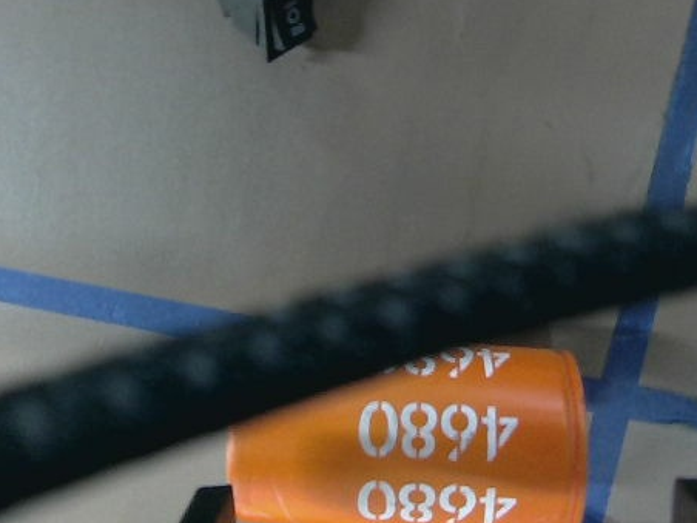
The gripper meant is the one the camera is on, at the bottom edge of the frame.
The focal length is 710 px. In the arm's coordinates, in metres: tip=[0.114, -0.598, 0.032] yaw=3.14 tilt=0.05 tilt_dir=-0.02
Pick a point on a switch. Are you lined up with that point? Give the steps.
Switch: at (273, 0)
Going straight down, the gripper lands at: (448, 498)
Offset right in the image ≈ -0.038 m
Offset up in the image ≈ 0.113 m
Image right, in the arm's axes = (cos(yaw), sin(yaw)) = (cos(3.14), sin(3.14)) = (-1.000, 0.002)
Image up, in the arm's axes = (-sin(yaw), cos(yaw)) = (-0.002, -1.000)
Move = offset right × image right + offset up × image up = -0.038 × (-1.000, 0.002) + 0.113 × (-0.002, -1.000) = (0.038, -0.113) m
New position = tip + move = (0.114, -0.598) + (0.038, -0.113) = (0.152, -0.711) m
Length of the move = √(0.038² + (-0.113)²) = 0.119 m
Lined up (within 0.02 m)? 0.119 ≥ 0.02, so no
